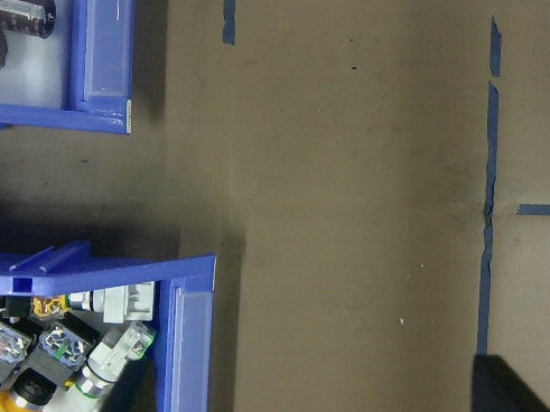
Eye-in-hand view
Question: Tell me which of the spot at <197, 293> and the spot at <318, 122> is more distant from the lens.
Answer: the spot at <318, 122>

Question: What is the Euclidean distance between the spot at <548, 164> and the spot at <345, 202> (millimeters)? No need to be exact. Spell it out.
Answer: one hundred ninety-one millimetres

Question: What is the distance between the camera and the spot at <419, 343> (millimeters)? No need to be exact. Spell it out.
Answer: four hundred seventy-two millimetres

Question: Along the viewing direction, how far away is the spot at <390, 311> (millimeters)? No need to be exact. Spell it out.
Answer: four hundred sixty-six millimetres

Question: Give the depth of the spot at <548, 164> relative to the camera. Answer in millimeters. No need to be exact. Spell it out.
Answer: four hundred sixty-nine millimetres

